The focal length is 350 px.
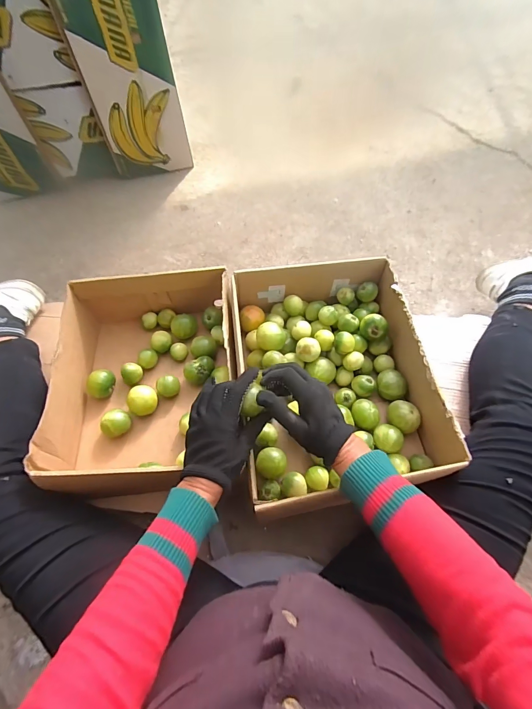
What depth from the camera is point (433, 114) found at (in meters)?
1.21

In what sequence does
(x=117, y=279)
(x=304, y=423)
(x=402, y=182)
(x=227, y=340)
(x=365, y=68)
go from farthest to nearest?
(x=365, y=68)
(x=402, y=182)
(x=117, y=279)
(x=227, y=340)
(x=304, y=423)

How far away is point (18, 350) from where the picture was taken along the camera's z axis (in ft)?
1.94

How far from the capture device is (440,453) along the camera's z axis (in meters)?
0.49

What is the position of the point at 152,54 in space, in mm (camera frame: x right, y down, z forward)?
(-268, -712, 825)

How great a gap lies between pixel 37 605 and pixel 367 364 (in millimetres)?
535

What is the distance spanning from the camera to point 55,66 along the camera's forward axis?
78.8cm

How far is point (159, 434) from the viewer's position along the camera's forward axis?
1.845 ft

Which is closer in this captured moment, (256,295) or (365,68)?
(256,295)

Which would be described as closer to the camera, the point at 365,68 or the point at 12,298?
the point at 12,298

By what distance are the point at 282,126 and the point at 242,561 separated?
1.34m

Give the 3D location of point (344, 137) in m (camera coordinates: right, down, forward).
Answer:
(0.261, -0.727, 1.166)

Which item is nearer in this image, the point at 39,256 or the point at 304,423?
the point at 304,423

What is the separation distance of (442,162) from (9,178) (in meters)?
1.25

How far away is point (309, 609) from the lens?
0.31 m

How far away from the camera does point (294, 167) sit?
3.603 feet

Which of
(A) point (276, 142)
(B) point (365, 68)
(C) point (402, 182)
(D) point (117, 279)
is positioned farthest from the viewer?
(B) point (365, 68)

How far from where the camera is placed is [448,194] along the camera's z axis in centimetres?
100.3

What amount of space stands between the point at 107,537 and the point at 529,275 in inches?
33.01

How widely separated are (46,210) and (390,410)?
1.05 meters

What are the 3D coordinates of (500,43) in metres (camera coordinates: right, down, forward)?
(0.945, -1.255, 1.402)

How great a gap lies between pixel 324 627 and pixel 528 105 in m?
1.64

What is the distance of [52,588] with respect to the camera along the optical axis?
1.243 feet
